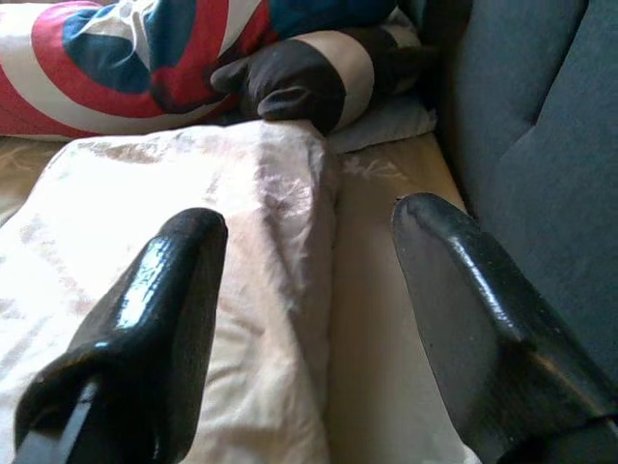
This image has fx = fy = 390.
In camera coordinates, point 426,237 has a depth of 8.1 cm.
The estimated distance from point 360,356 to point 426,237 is 33.0 cm.
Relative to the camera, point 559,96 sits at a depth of 30.4 cm.
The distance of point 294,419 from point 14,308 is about 25.7 cm.
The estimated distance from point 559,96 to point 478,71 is 17.3 cm.
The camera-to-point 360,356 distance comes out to 38.5 cm.
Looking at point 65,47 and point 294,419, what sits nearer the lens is point 294,419.
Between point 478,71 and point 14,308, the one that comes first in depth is point 14,308.
